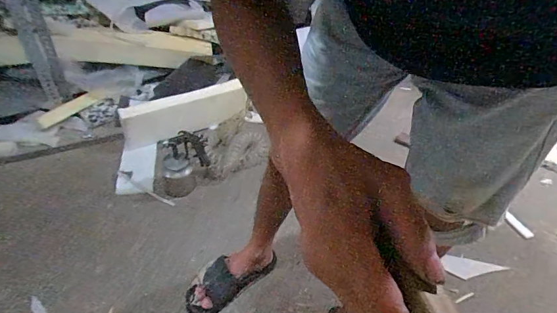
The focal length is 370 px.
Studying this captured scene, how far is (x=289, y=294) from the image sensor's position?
987 mm

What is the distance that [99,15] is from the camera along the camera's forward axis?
1.683 meters

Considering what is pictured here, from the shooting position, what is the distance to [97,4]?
1.626 meters

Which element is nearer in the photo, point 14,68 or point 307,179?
point 307,179

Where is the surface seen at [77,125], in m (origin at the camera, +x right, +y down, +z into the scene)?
(-0.817, -0.128, 1.493)

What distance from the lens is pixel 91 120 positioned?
5.084 feet

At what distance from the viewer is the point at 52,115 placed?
1.480 m

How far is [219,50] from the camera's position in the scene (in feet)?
5.647

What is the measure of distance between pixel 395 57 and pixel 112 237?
955 millimetres

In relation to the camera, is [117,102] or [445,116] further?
[117,102]

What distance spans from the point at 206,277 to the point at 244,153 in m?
0.543

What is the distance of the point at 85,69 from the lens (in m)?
1.633

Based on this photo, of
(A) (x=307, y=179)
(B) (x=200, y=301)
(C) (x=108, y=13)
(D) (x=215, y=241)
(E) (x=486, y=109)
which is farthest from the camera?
(C) (x=108, y=13)

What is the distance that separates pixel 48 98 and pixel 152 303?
102.5 cm

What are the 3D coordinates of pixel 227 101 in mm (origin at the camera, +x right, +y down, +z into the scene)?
(-224, -244, 1628)

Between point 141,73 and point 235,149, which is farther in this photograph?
point 141,73

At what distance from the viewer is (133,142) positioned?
4.472 feet

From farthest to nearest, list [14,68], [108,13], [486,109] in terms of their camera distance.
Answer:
1. [108,13]
2. [14,68]
3. [486,109]

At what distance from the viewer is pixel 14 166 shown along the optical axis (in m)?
1.091

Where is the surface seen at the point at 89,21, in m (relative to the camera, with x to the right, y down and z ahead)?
(-0.884, -0.632, 1.714)

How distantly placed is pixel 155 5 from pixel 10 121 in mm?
842

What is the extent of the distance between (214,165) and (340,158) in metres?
1.078

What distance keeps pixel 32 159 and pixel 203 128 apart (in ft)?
1.959
